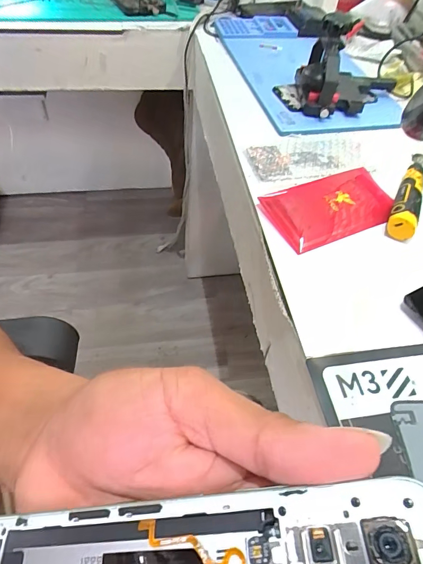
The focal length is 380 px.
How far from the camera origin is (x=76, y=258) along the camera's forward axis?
1321 mm

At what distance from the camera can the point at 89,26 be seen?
0.711m

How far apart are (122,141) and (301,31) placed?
76.1cm

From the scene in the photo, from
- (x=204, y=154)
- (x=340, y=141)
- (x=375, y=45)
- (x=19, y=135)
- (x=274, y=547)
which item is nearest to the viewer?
(x=274, y=547)

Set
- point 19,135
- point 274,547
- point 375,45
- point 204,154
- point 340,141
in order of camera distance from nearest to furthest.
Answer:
point 274,547
point 340,141
point 375,45
point 204,154
point 19,135

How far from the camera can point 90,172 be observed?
145.5cm

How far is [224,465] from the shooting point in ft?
0.429

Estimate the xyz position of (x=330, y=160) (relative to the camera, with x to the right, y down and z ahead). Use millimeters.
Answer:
(153, -155, 487)

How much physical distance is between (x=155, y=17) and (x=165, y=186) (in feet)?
2.640

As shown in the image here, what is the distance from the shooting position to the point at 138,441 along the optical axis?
0.129m

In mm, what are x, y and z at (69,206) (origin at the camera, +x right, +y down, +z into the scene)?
(-577, -306, 1537)

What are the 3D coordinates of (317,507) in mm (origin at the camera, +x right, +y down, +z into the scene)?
(31, 66, 111)

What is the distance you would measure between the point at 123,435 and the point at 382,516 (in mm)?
83

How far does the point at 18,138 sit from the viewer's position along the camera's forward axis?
124.7 centimetres

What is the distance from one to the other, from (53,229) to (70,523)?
144.0 centimetres

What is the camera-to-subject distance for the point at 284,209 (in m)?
0.423

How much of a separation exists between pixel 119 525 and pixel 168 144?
1.314m

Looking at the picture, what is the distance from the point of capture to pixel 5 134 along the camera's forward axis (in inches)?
46.73

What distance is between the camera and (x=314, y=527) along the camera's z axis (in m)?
0.109

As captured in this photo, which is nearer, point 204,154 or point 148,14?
point 148,14

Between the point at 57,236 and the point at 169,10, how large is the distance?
2.923ft

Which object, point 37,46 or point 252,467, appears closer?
point 252,467

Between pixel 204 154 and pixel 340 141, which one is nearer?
pixel 340 141
